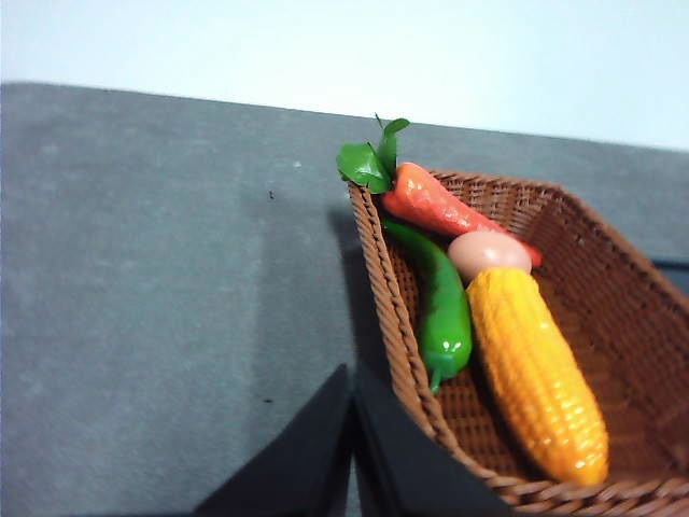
[INFO] fingertip approach offset of the basket @ column 603, row 280: 8.5 inches.
[INFO] fingertip approach offset of the corn @ column 535, row 372: 3.9 inches.
